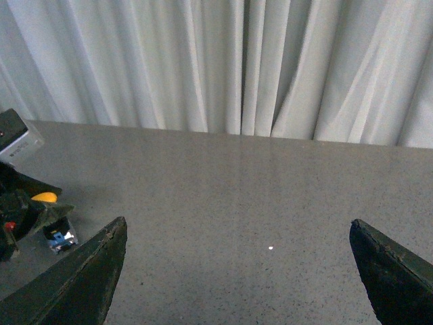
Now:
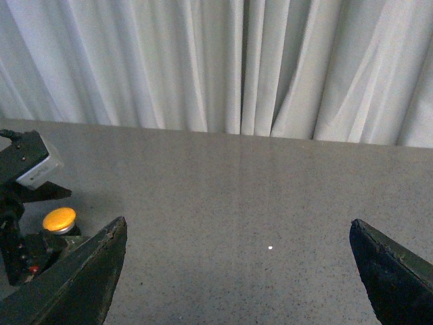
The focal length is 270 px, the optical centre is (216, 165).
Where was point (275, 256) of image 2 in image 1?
[276, 256]
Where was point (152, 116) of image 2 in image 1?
[152, 117]
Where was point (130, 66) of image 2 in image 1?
[130, 66]
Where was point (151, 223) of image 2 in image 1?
[151, 223]
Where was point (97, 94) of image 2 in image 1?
[97, 94]
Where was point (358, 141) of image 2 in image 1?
[358, 141]
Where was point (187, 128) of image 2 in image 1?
[188, 129]
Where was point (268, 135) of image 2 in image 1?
[268, 135]
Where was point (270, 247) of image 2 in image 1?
[270, 247]
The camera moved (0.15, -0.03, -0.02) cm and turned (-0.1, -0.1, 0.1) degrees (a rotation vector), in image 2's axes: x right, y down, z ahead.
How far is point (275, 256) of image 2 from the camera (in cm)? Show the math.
Same point in image 1: (276, 256)
Lens distortion: small
With the camera's turn undone = (276, 256) rotated by (0.1, 0.1, -0.1) degrees = (277, 255)
Parallax in x = 277 − 275 = 2 px, too small to triangulate
Depth by eye ≈ 37.4 cm
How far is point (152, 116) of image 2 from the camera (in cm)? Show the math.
Same point in image 1: (152, 117)
Lens distortion: small
With the camera's turn undone = (152, 117) rotated by (0.1, 0.1, -0.1) degrees = (152, 117)
Parallax in y = 117 − 116 = 1 px, too small to triangulate
Depth by eye ≈ 72.4 cm
